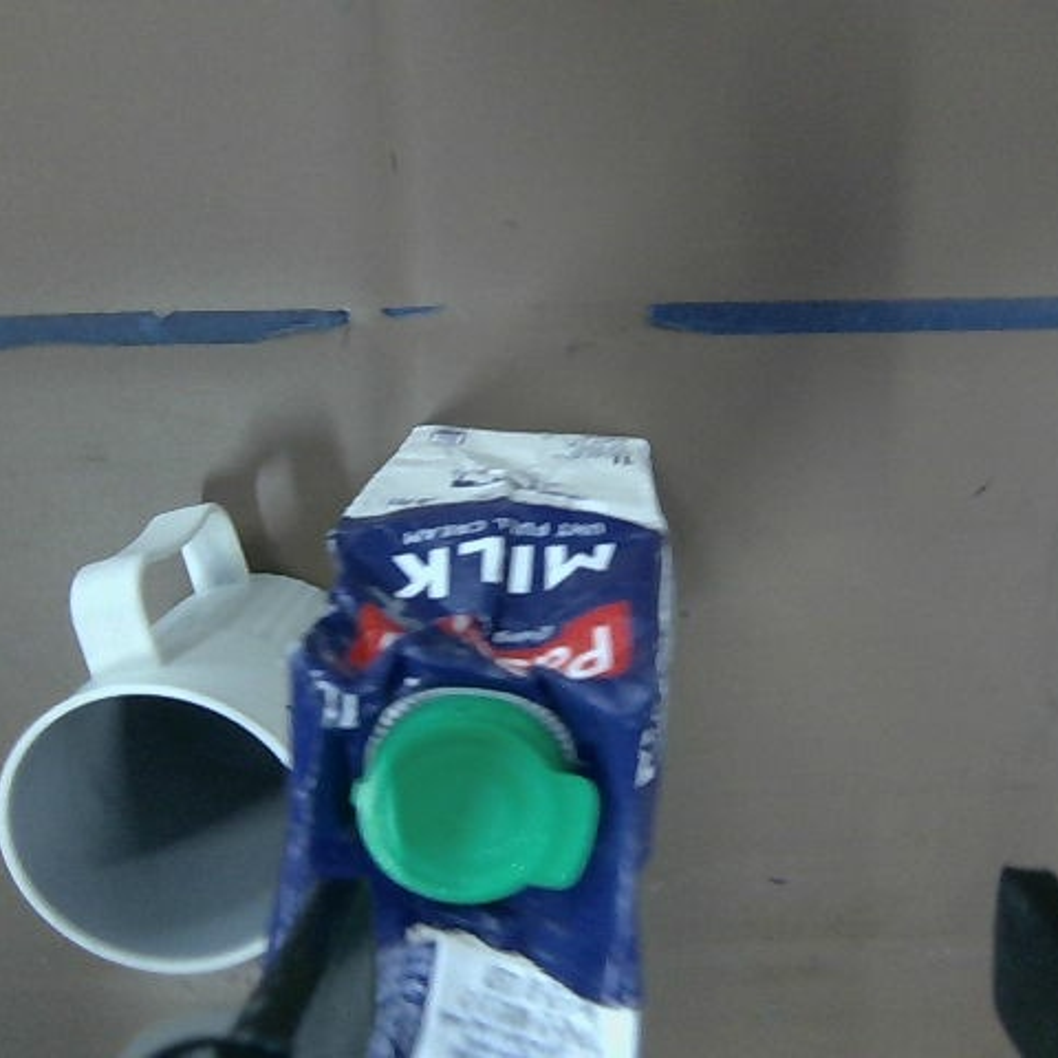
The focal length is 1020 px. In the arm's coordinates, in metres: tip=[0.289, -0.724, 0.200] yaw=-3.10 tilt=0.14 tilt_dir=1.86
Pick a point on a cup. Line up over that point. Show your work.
Cup: at (139, 794)
Where the gripper would land: (666, 833)
Error right in the picture ≈ -0.146 m
Error up in the picture ≈ -0.049 m (as if seen from straight overhead; perspective puts the point's pixel above the landing spot)
Picture right, in the arm's axes = (cos(yaw), sin(yaw)) = (cos(-3.10), sin(-3.10)) = (-0.999, -0.042)
Picture up, in the arm's axes = (-sin(yaw), cos(yaw)) = (0.042, -0.999)
Move = error right × picture right + error up × picture up = -0.146 × (-0.999, -0.042) + (-0.049) × (0.042, -0.999) = (0.144, 0.055) m
New position = tip + move = (0.289, -0.724) + (0.144, 0.055) = (0.433, -0.669) m
Distance to move = √(0.144² + 0.055²) = 0.154 m
Lined up before the move (within 0.02 m)? 0.154 ≥ 0.02, so no
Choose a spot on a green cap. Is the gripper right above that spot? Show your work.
Green cap: at (477, 814)
Where the gripper would land: (666, 833)
Error right in the picture ≈ -0.032 m
Error up in the picture ≈ 0.009 m
Picture right, in the arm's axes = (cos(yaw), sin(yaw)) = (cos(-3.10), sin(-3.10)) = (-0.999, -0.042)
Picture up, in the arm's axes = (-sin(yaw), cos(yaw)) = (0.042, -0.999)
Move = error right × picture right + error up × picture up = -0.032 × (-0.999, -0.042) + 0.009 × (0.042, -0.999) = (0.032, -0.008) m
New position = tip + move = (0.289, -0.724) + (0.032, -0.008) = (0.321, -0.732) m
Distance to move = √(0.032² + (-0.008)²) = 0.033 m
Lined up (within 0.02 m)? 0.033 ≥ 0.02, so no
